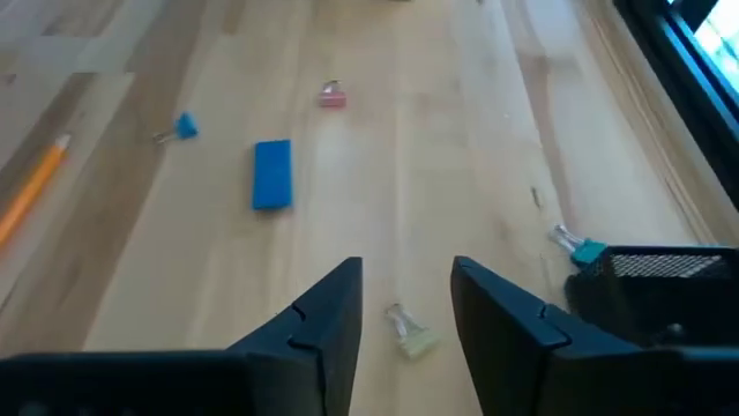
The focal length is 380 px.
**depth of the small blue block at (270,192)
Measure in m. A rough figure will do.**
The depth is 0.20 metres.

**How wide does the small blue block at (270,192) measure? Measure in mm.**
Maybe 19 millimetres.

